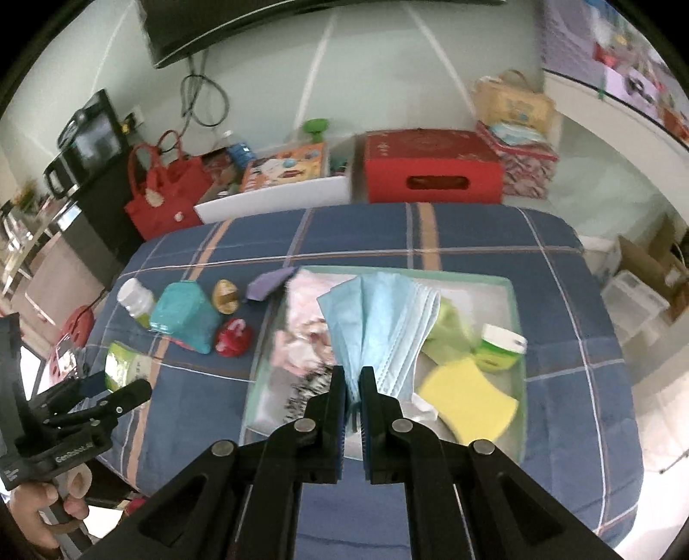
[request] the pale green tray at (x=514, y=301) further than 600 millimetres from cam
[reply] No.
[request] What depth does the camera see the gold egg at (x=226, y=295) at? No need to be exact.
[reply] ~372 millimetres.
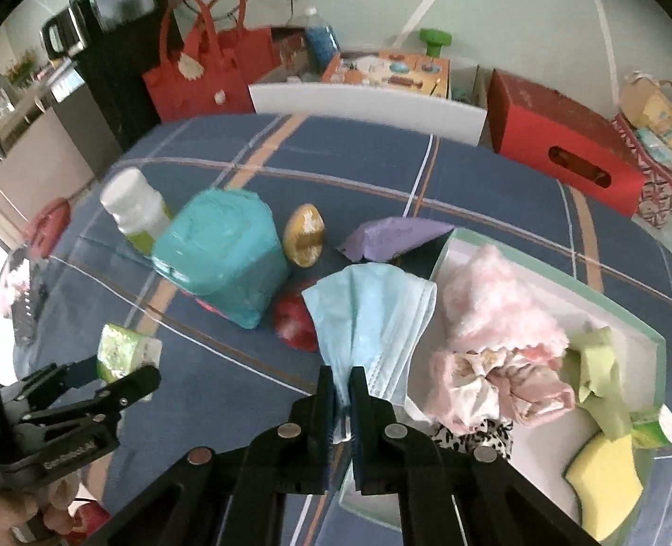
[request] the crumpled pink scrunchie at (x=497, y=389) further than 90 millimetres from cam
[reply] Yes.
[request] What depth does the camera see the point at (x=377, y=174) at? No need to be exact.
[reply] ~320 millimetres.
